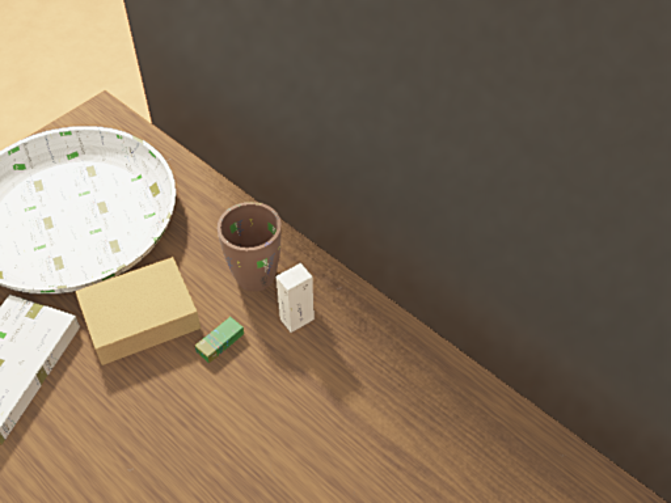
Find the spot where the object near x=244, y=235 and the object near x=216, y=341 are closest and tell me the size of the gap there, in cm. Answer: 4.3 cm.
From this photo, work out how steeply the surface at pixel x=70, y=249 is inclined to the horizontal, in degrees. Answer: 0°.
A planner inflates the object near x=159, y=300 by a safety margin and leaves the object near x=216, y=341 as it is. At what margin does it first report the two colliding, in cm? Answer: 1.9 cm.
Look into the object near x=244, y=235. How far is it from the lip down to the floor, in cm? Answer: 8.5 cm.
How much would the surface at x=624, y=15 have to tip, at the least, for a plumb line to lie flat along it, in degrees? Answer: 0°.
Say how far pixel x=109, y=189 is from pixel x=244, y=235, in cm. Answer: 21.2 cm.
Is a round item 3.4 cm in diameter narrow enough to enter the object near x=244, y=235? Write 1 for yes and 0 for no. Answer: 1
